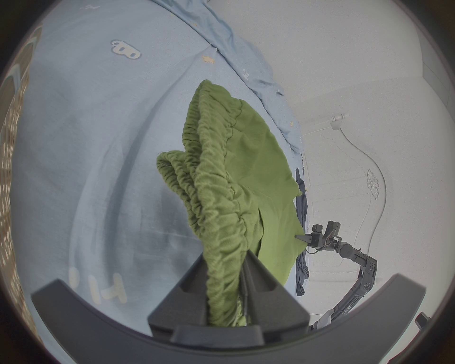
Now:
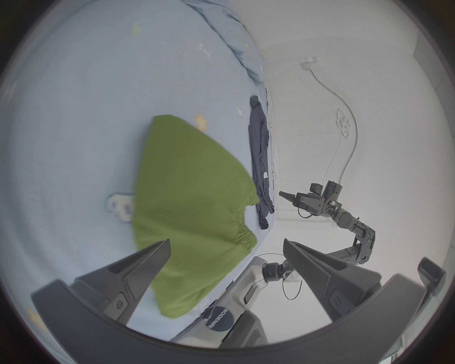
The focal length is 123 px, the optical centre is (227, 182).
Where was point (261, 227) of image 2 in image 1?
[298, 294]
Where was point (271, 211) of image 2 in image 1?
[307, 277]
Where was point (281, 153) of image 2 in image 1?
[316, 217]
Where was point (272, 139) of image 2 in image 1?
[308, 203]
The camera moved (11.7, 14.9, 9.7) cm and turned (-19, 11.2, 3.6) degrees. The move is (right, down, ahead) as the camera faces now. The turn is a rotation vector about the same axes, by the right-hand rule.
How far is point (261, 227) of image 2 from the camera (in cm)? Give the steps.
Match in image 1: (298, 294)
Lens distortion: too large to triangulate
Depth by eye: about 53.9 cm
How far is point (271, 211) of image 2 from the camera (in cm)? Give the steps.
Match in image 1: (307, 277)
Lens distortion: too large to triangulate
Depth by eye: about 65.3 cm
